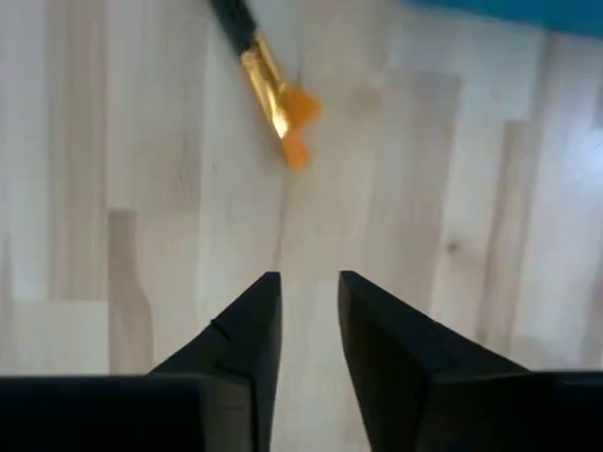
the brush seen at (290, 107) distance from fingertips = 120 mm
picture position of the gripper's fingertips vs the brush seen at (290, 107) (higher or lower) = lower
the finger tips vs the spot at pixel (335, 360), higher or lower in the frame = higher
